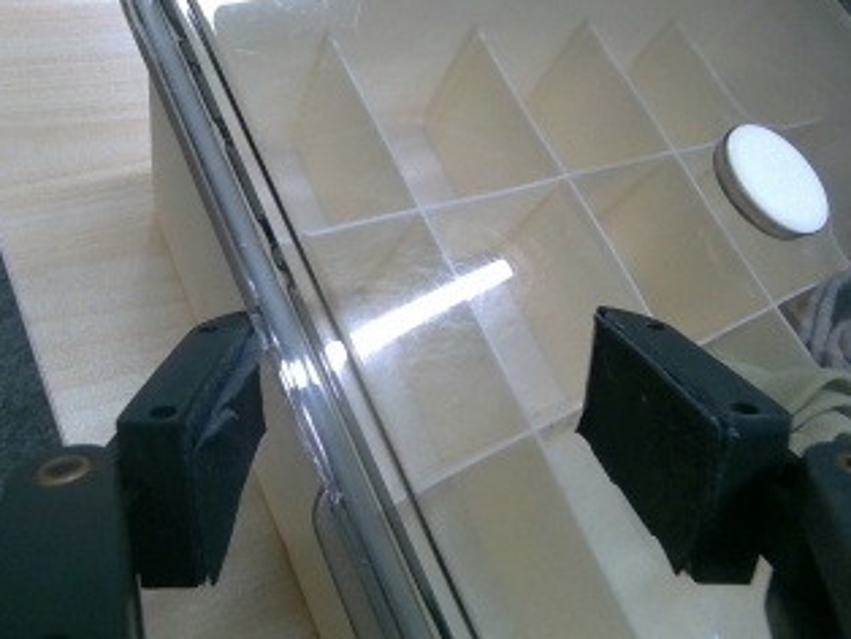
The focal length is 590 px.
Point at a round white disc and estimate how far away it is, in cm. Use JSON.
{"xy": [773, 180], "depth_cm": 15.8}
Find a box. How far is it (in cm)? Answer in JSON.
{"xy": [500, 193], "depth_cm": 17.1}
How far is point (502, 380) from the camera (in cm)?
14.7
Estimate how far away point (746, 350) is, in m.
0.204
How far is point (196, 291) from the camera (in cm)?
16.3
